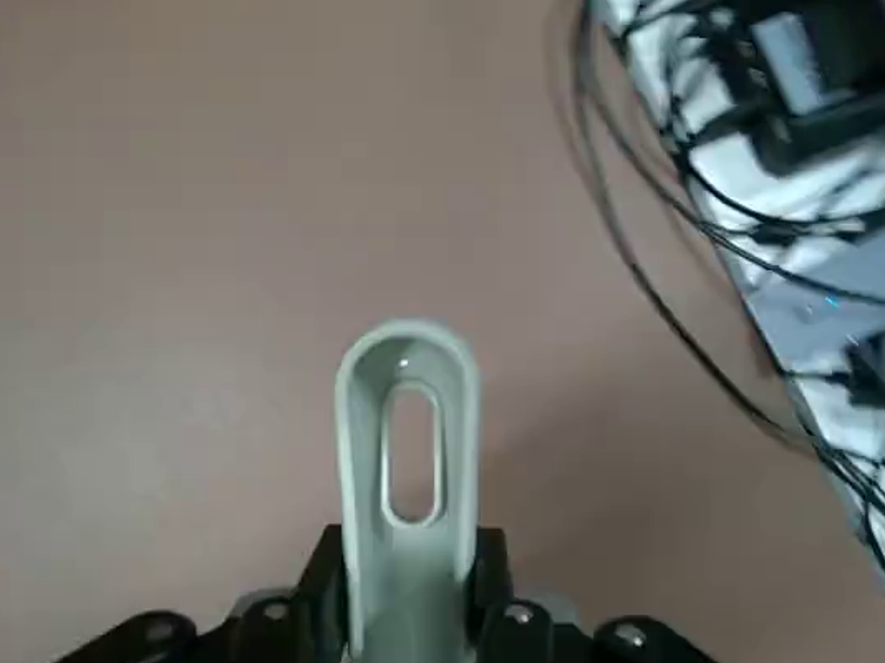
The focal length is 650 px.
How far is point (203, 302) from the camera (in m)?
0.44
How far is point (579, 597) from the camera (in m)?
0.45
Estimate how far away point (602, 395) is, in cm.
46.5
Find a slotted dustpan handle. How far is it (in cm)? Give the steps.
Pixel: (408, 567)
Opposite edges: (343, 530), (474, 530)
Span in the image = 474 - 343 = 131 px
Real span ≈ 2.8 cm
Distance = focal length · real span / span in the image = 650 · 2.8 / 131 = 13.9 cm
